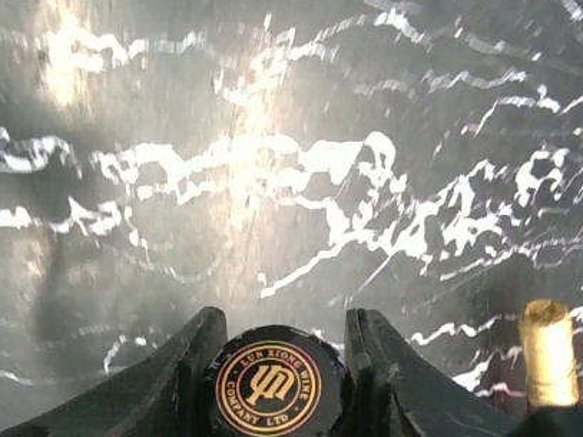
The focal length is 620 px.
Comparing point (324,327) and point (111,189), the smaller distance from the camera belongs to point (111,189).
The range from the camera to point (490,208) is 0.339 metres.
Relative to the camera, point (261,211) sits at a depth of 0.266 metres.
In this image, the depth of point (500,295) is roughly 0.367 metres.
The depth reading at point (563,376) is 0.342 metres.
